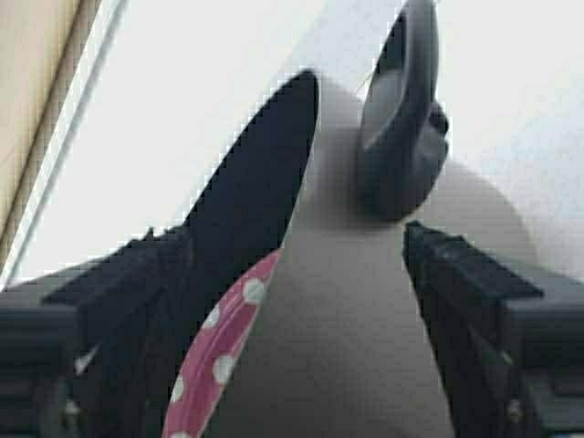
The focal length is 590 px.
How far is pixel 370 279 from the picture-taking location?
0.193 metres

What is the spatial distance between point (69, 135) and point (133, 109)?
0.141 meters

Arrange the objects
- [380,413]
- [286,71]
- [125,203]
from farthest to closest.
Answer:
[125,203], [286,71], [380,413]

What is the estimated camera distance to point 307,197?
0.193 metres

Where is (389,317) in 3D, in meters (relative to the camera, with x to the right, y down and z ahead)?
(0.023, 0.036, 0.191)

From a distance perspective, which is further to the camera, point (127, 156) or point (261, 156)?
point (127, 156)

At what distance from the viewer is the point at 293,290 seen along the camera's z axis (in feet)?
0.590

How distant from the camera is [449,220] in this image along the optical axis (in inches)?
8.70

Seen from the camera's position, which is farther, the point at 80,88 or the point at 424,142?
the point at 80,88

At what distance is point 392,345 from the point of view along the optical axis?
0.188 metres

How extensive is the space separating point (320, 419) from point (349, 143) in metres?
0.095

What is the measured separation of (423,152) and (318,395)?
0.082 metres

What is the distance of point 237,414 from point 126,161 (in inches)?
28.11

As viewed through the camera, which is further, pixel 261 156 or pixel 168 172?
pixel 168 172

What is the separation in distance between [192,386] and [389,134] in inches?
9.08

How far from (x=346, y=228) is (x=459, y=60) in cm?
23.2

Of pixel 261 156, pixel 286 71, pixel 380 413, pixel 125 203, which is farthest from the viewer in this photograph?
pixel 125 203

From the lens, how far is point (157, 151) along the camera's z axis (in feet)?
2.591

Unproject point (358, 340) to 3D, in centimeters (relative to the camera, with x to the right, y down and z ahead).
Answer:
(1.3, 4.2, 18.3)

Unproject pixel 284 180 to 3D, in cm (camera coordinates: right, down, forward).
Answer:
(-2.0, -1.5, 34.7)

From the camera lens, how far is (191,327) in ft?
1.286

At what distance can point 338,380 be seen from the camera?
177 mm

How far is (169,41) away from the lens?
2.106ft
